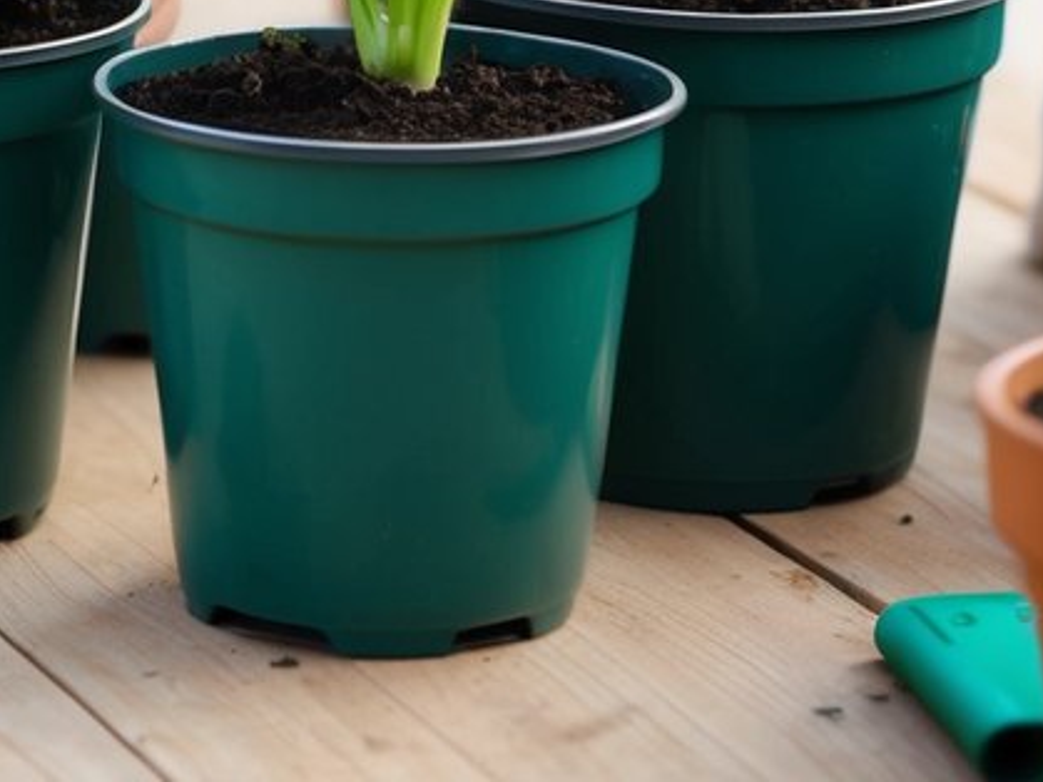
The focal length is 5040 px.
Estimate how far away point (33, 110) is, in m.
1.211
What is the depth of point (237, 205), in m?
1.155
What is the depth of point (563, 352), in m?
1.168
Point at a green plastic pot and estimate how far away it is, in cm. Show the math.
Pixel: (387, 354)
Opposite edges: (369, 656), (461, 28)
Span in the image = sqrt((461 - 369)^2 + (656 - 28)^2) = 635 px
Physical span: about 14.7 cm
Depth = focal length * physical span / span in the image = 5040 * 14.7 / 635 = 116.7 cm
